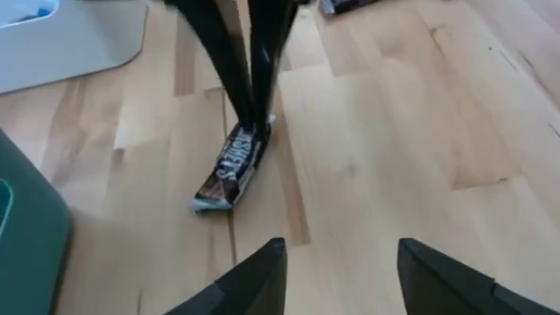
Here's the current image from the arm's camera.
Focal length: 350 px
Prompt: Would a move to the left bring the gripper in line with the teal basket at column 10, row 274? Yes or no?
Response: Yes.

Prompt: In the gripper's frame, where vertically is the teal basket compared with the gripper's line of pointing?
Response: Down: 0.038 m.

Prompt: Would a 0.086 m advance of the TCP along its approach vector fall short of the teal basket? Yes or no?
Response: No.

